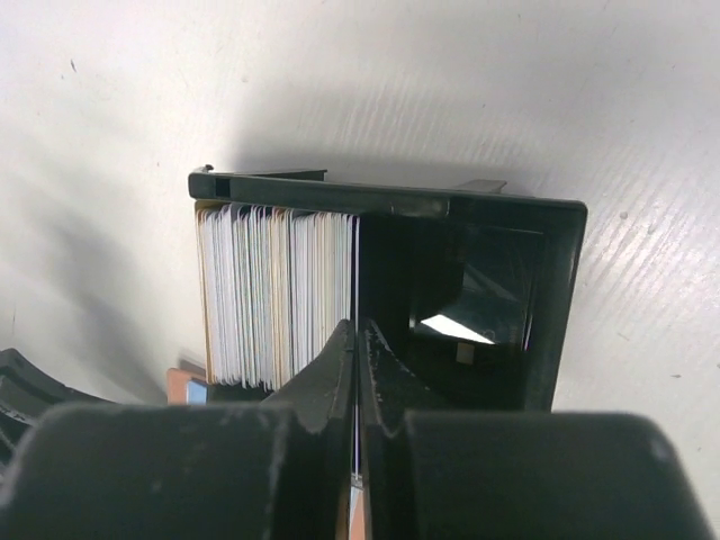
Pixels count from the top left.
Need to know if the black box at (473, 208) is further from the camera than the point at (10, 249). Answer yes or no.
No
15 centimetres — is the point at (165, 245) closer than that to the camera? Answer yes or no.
No
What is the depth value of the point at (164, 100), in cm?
26.0 centimetres
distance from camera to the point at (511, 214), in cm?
12.7 centimetres
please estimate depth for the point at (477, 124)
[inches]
7.7 inches
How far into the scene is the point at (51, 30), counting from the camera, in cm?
28.0 centimetres
